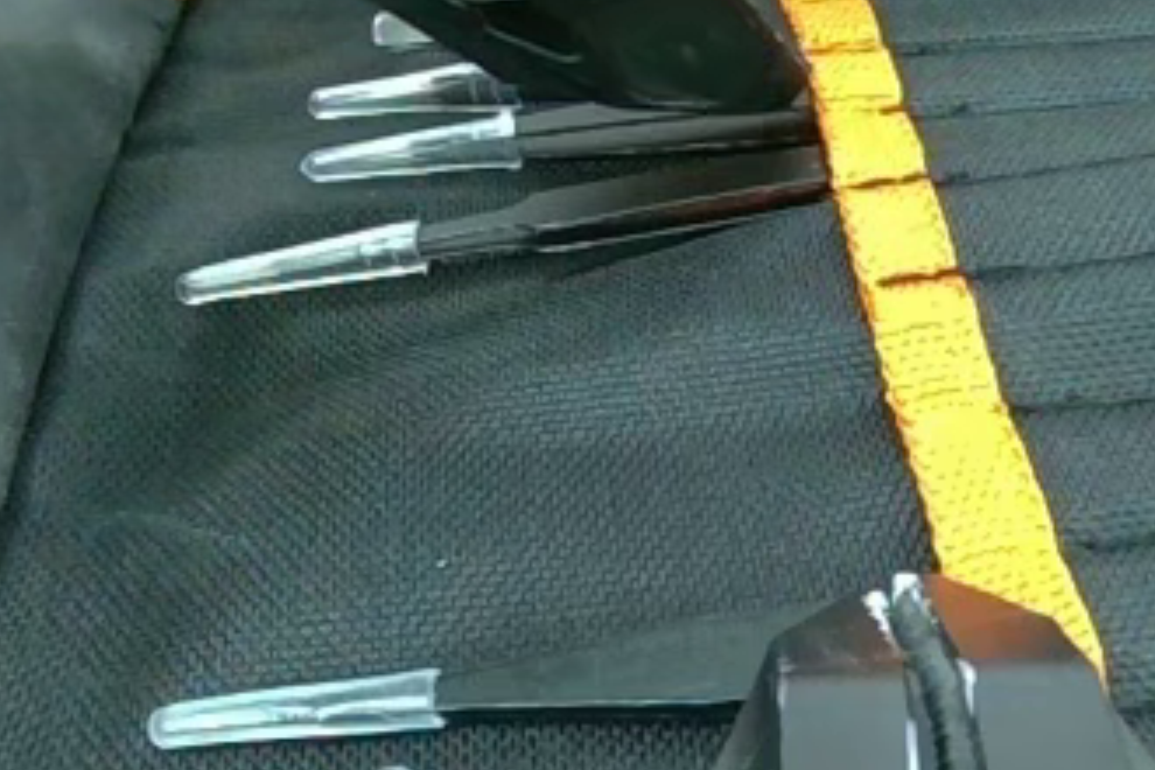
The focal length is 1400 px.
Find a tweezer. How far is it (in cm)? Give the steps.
Location: (705, 194)
Edge pixels: (176, 289), (823, 171)
Size in the image = sqrt((823 - 176)^2 + (289 - 171)^2) = 658 px
Actual size: about 7.1 cm
Depth = focal length * actual size / size in the image = 1400 * 7.1 / 658 = 15.1 cm
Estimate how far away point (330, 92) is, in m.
0.168
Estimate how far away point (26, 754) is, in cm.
10.9
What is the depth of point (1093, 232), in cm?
13.6
